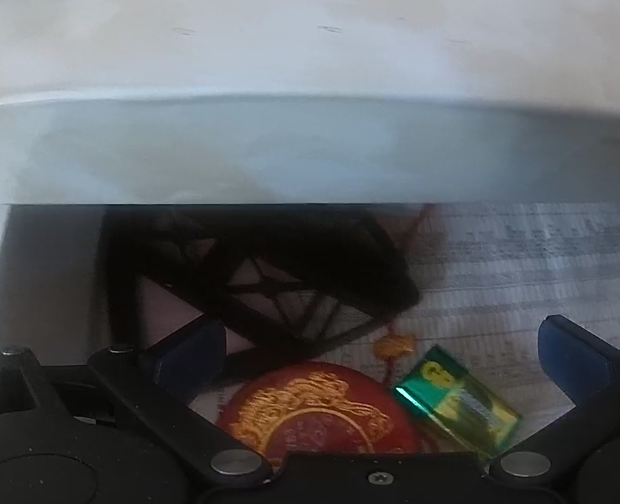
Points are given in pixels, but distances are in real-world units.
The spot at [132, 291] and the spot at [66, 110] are 12.0 cm apart.
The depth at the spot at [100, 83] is 6.7 cm.
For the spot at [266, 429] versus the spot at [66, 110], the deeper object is the spot at [266, 429].
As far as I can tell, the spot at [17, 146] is 7.3 cm from the camera.
